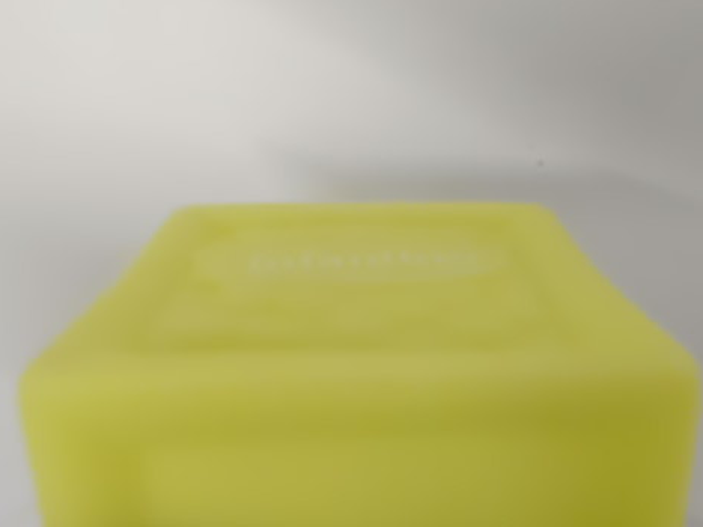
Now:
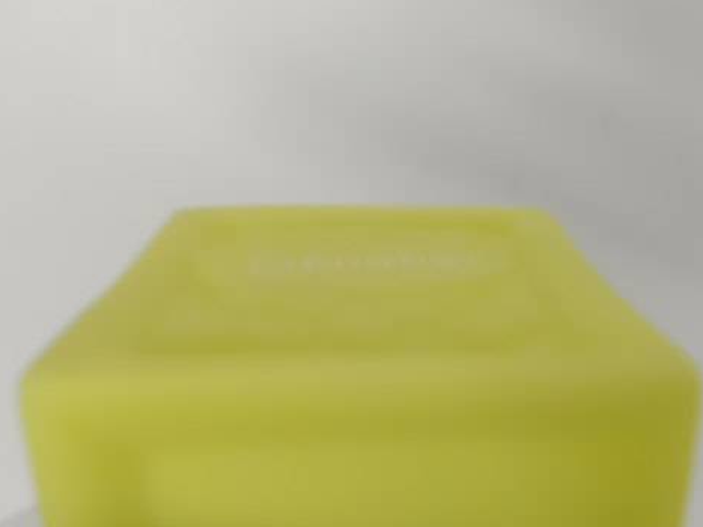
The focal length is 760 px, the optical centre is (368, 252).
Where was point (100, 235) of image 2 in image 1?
out of view
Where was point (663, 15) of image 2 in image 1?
out of view
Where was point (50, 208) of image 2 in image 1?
out of view
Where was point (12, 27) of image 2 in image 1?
out of view
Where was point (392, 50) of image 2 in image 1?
[410, 80]
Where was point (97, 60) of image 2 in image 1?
out of view
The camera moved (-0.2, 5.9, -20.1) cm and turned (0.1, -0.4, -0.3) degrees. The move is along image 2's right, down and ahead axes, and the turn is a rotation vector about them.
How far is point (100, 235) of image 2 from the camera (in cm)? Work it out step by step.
Same point in image 1: out of view, so can't triangulate
Depth by eye ≈ 36.8 cm
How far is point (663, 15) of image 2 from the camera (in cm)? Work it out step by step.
Same point in image 1: out of view, so can't triangulate
Depth by eye ≈ 33.7 cm
